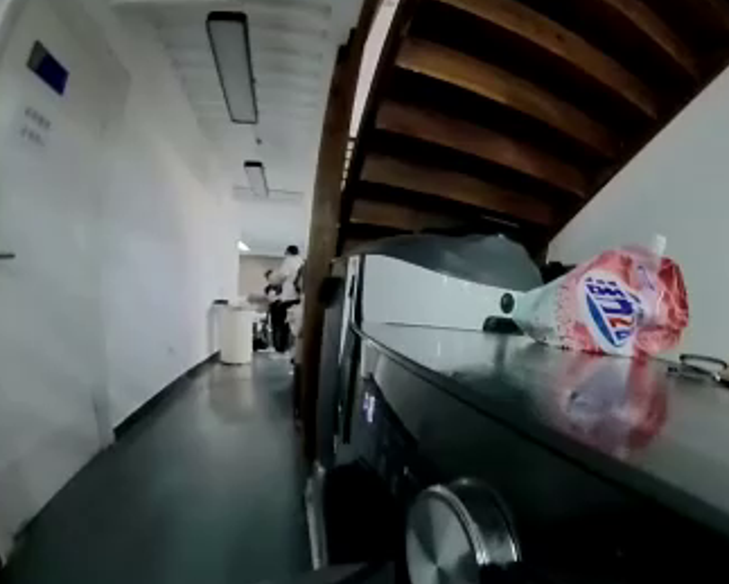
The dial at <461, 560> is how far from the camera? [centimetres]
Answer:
Approximately 8.5 centimetres.
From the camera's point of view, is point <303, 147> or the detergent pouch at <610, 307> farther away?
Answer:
Point <303, 147>.
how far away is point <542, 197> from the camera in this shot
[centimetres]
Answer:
Approximately 184.8 centimetres.
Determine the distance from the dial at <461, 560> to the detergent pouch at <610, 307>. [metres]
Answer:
Approximately 0.473 metres.
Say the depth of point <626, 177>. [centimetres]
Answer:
Approximately 143.8 centimetres.
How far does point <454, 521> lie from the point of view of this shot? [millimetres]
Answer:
Approximately 93 millimetres.
